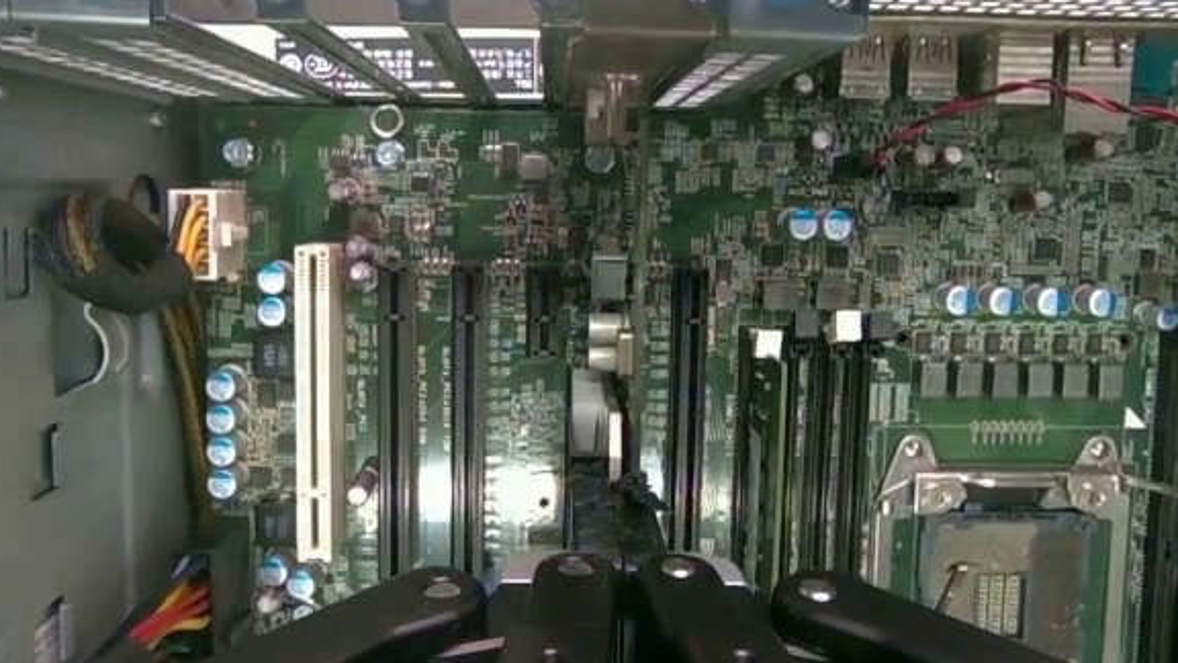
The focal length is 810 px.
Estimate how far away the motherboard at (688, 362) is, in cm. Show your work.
True size ≈ 27.3 cm
Edge pixels: (210, 333), (1157, 391)
Size in the image = √((1157 - 210)² + (391 - 333)²) = 949 px
Depth = focal length × true size / size in the image = 810 × 27.3 / 949 = 23.3 cm
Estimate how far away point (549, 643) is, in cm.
8.8
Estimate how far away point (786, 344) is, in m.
0.220
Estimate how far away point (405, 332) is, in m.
0.225
